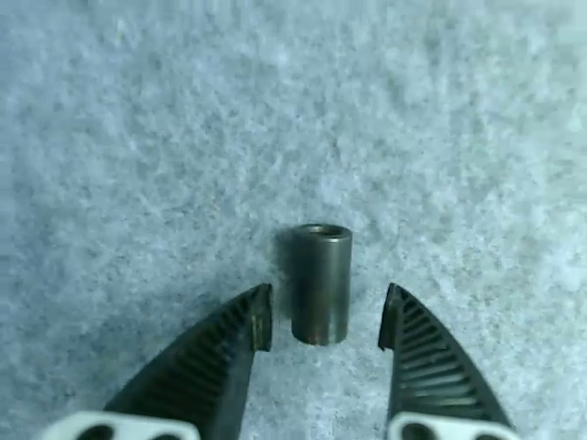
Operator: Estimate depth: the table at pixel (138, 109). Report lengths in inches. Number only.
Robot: 4.7
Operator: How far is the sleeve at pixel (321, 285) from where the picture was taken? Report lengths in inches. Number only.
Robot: 4.8
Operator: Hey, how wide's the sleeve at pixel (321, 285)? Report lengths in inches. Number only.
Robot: 0.7
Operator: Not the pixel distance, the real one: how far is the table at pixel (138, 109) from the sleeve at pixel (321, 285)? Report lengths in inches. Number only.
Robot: 2.9
